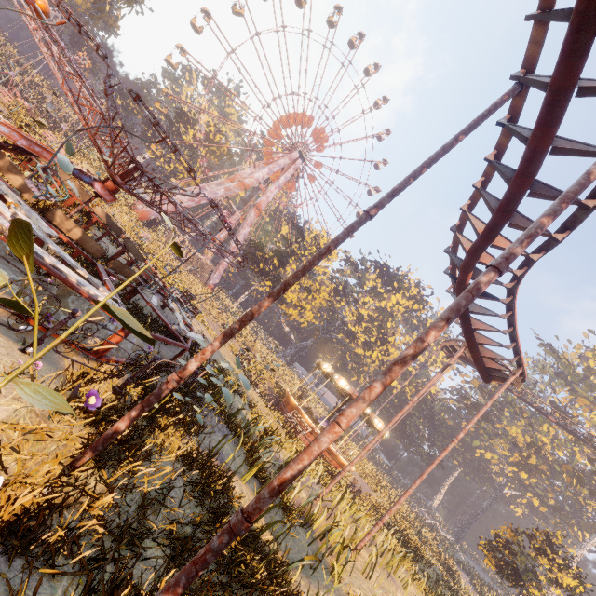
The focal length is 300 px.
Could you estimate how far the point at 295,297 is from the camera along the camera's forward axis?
42.0 meters

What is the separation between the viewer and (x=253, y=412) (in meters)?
14.5

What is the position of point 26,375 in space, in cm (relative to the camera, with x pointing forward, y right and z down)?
(435, -396, 113)

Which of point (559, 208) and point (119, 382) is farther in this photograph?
point (119, 382)

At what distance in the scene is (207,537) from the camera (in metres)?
5.03

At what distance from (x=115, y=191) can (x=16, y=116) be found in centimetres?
1749

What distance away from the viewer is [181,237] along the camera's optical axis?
45.6m

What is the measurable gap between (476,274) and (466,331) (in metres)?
2.74

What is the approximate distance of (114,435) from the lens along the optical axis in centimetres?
409

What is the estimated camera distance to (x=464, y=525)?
4741 cm

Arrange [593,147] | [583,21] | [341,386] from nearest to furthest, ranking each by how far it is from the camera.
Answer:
[583,21] < [593,147] < [341,386]

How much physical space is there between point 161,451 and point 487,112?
349 inches

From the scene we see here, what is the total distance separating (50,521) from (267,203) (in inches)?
1939

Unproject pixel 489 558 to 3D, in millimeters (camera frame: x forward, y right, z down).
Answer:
(20125, 12924, 17578)

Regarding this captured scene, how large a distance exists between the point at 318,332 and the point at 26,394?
3053 inches

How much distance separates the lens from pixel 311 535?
9305 mm

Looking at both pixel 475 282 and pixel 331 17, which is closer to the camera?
pixel 475 282

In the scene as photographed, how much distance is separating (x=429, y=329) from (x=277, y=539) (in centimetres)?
760

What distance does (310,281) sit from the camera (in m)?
44.6

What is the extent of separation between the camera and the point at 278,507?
903 centimetres

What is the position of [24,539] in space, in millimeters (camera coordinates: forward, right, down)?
(2855, -2619, 2316)

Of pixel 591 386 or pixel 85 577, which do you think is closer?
pixel 85 577

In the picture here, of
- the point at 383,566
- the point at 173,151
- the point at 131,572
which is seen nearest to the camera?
the point at 131,572
